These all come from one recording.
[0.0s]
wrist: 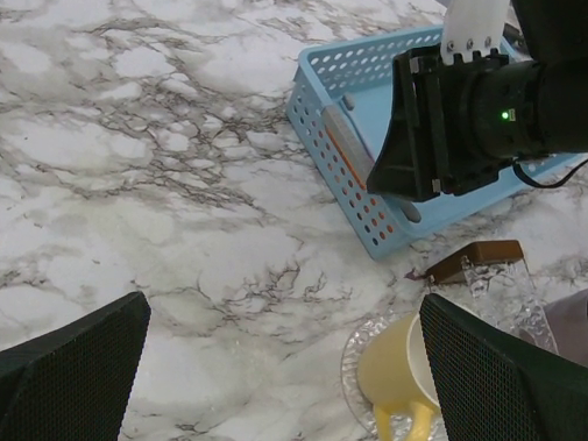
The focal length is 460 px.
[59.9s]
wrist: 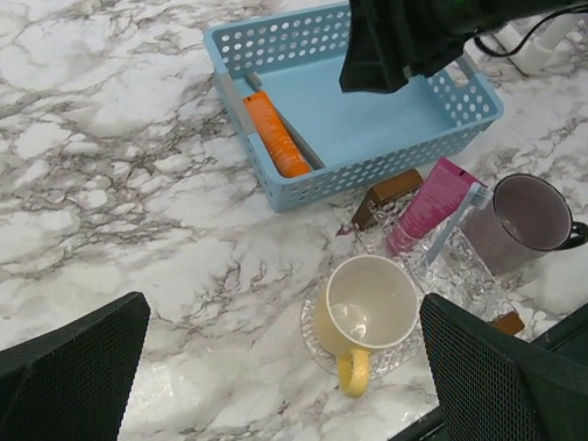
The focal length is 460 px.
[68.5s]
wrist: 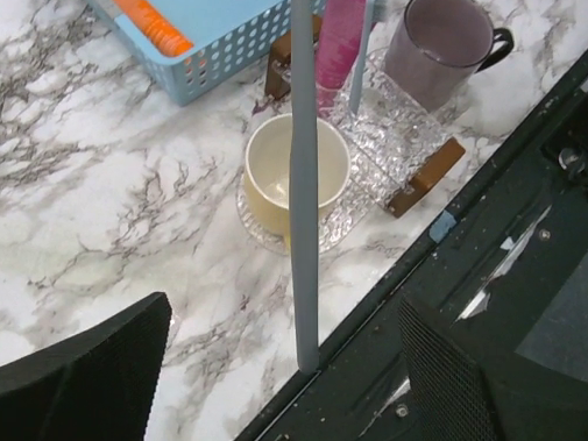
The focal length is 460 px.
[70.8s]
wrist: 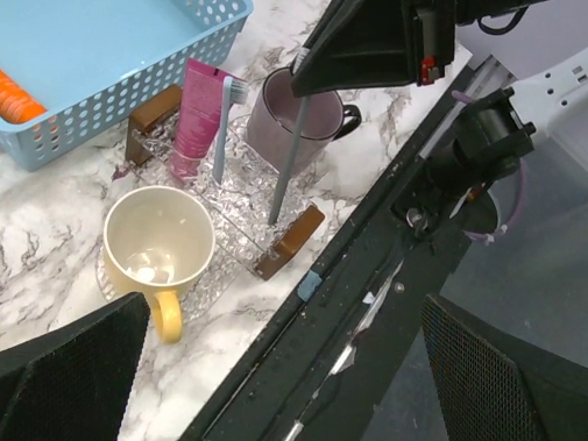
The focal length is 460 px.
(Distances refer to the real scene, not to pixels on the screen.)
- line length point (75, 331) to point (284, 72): 41.0 cm
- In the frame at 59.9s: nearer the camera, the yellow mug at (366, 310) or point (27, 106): The yellow mug at (366, 310)
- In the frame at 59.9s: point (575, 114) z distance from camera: 66.4 cm
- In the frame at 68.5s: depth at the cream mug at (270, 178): 42.8 cm
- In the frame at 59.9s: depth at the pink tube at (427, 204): 41.7 cm
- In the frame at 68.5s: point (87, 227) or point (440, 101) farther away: Point (440, 101)
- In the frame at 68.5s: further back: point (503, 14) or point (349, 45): Point (503, 14)
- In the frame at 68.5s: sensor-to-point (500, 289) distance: 44.8 cm
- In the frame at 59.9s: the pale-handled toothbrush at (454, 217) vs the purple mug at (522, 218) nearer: The pale-handled toothbrush
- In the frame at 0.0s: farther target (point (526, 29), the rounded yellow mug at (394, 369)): The rounded yellow mug at (394, 369)
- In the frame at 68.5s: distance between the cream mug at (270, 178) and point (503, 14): 37.9 cm
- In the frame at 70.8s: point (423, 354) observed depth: 49.9 cm
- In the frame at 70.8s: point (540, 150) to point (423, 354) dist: 44.2 cm
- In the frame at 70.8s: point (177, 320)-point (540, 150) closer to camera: Point (177, 320)
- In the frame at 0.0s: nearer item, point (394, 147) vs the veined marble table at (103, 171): Point (394, 147)
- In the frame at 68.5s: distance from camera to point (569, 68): 55.5 cm
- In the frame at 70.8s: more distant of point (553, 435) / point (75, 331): Point (75, 331)
